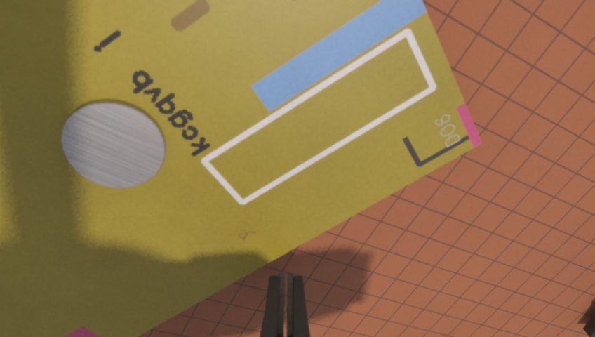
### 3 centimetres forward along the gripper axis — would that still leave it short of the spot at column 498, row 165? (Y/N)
N

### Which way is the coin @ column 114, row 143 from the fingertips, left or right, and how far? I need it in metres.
0.037 metres to the left

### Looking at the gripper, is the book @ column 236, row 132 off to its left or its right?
left

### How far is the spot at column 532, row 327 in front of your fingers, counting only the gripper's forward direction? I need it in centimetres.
~2.4 centimetres

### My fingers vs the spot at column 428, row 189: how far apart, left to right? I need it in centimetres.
4.3 centimetres to the right

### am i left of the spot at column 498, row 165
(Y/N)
Y

